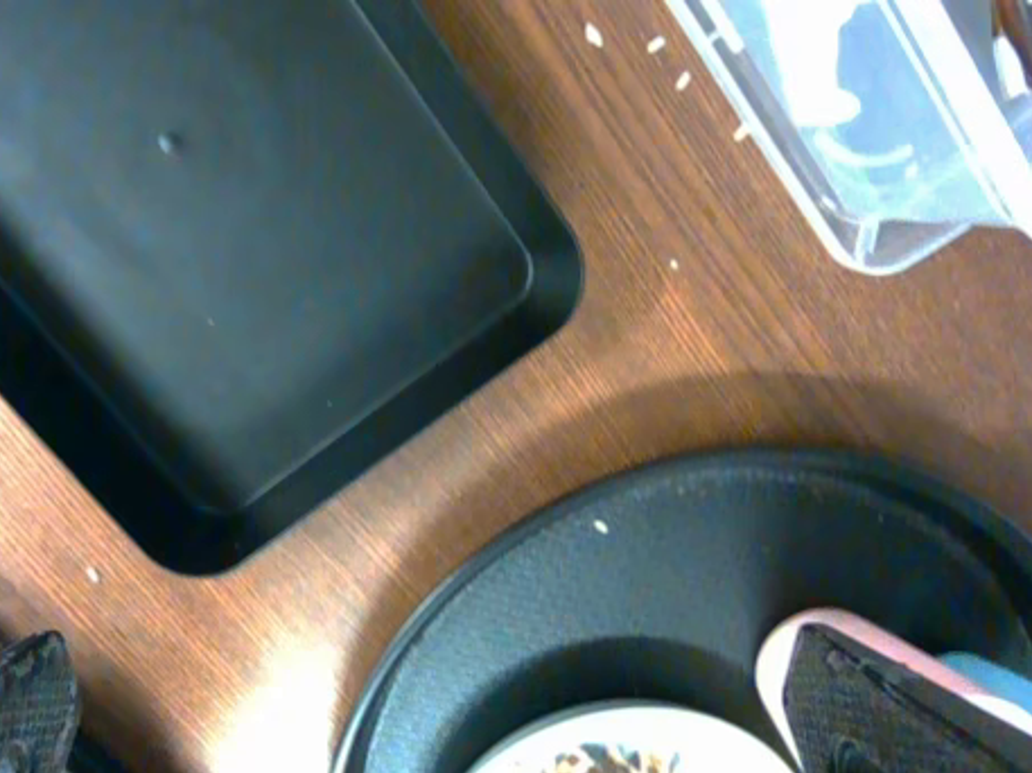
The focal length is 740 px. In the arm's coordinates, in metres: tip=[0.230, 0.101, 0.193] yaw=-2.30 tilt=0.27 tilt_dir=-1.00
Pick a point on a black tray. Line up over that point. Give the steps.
Black tray: pixel (624, 600)
Spot straight below the gripper: (398, 393)
Offset right in the picture ≈ 0.101 m
Offset up in the picture ≈ -0.094 m
Picture right, in the arm's axes = (cos(yaw), sin(yaw)) = (cos(-2.30), sin(-2.30)) = (-0.666, -0.746)
Picture up, in the arm's axes = (-sin(yaw), cos(yaw)) = (0.746, -0.666)
Move = offset right × picture right + offset up × picture up = 0.101 × (-0.666, -0.746) + (-0.094) × (0.746, -0.666) = (-0.137, -0.013) m
New position = tip + move = (0.230, 0.101) + (-0.137, -0.013) = (0.093, 0.088) m
Distance to move = √((-0.137)² + (-0.013)²) = 0.138 m
Lined up before the move (within 0.02 m)? 0.138 ≥ 0.02, so no
